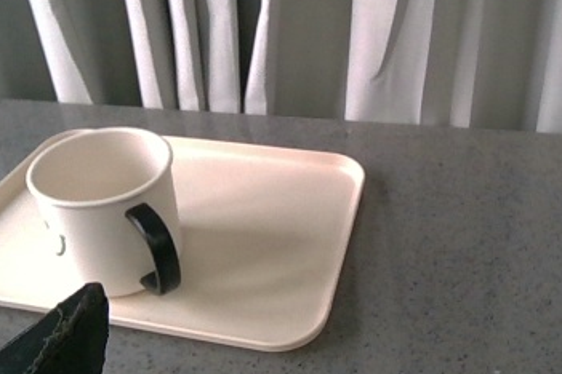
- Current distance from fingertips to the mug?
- It measures 15.5 inches.
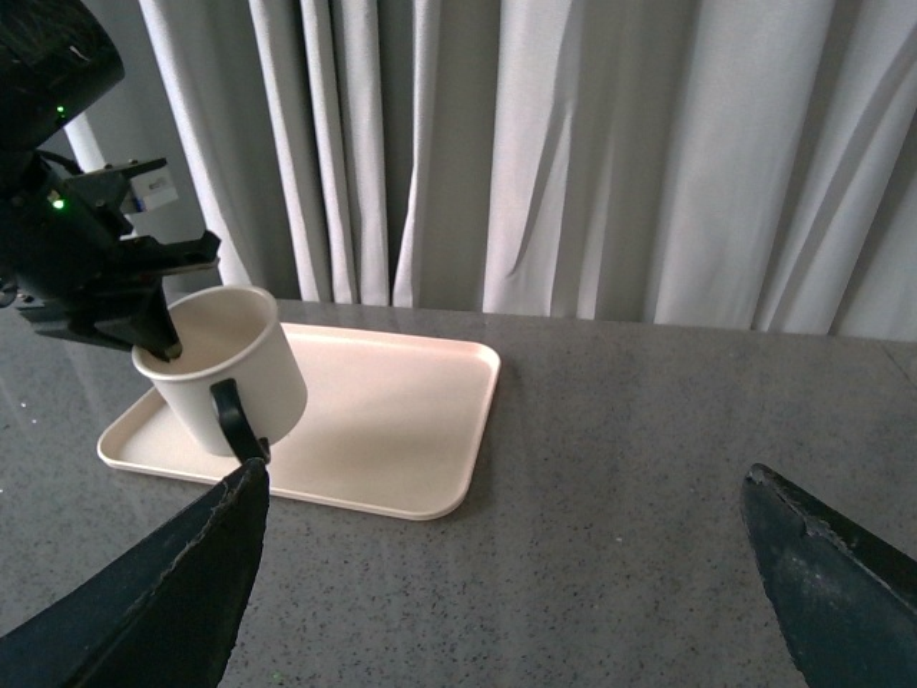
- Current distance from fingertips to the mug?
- It measures 10.9 inches.
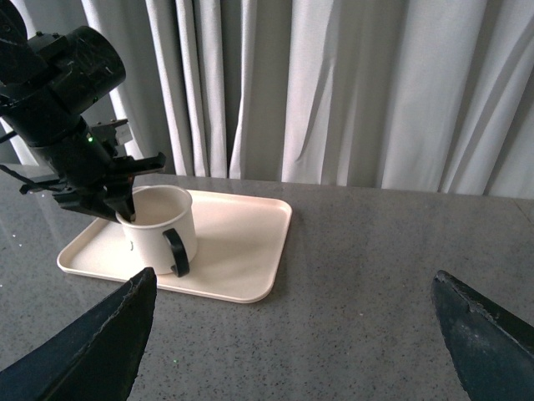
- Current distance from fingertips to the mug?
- It measures 12.5 inches.
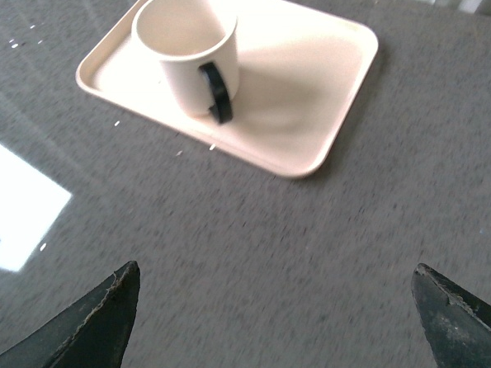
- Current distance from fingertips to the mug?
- It measures 11.9 inches.
